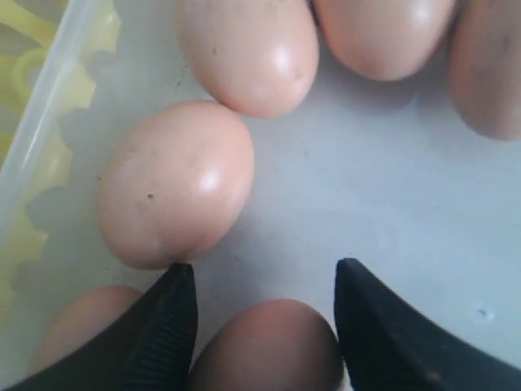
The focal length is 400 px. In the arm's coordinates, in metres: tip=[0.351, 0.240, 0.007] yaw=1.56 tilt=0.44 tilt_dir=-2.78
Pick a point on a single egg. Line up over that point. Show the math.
Single egg: at (269, 346)
Spot straight below the gripper: (264, 292)
Error right in the image ≈ 0.004 m
Error up in the image ≈ -0.008 m
Image right, in the arm's axes = (cos(yaw), sin(yaw)) = (cos(1.56), sin(1.56)) = (0.011, 1.000)
Image up, in the arm's axes = (-sin(yaw), cos(yaw)) = (-1.000, 0.011)
Move = error right * image right + error up * image up = 0.004 * (0.011, 1.000) + (-0.008) * (-1.000, 0.011) = (0.008, 0.004) m
Goal = tip + move = (0.351, 0.240) + (0.008, 0.004) = (0.359, 0.244) m
Length of the move = sqrt(0.008^2 + 0.004^2) = 0.009 m
Already lined up (within 0.02 m)? 0.009 < 0.02, so yes
